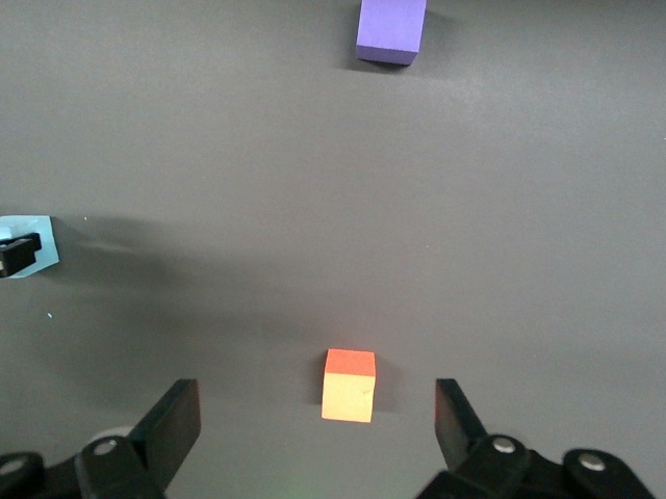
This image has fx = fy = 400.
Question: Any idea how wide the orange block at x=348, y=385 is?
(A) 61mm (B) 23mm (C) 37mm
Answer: (A) 61mm

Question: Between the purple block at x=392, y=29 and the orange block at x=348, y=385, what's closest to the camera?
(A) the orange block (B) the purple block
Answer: (B) the purple block

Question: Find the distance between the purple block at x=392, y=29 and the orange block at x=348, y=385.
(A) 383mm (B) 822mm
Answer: (A) 383mm

